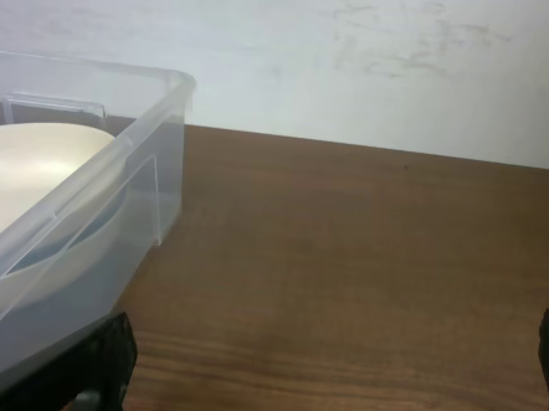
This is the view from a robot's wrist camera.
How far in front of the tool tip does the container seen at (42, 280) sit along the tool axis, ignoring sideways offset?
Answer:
The container seen at (42, 280) is 9.9 cm ahead.
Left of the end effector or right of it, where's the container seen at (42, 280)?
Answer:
Pretty sure it's left.
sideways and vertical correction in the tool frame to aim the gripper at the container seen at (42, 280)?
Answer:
Move 15.2 cm to the left and 6.2 cm down.
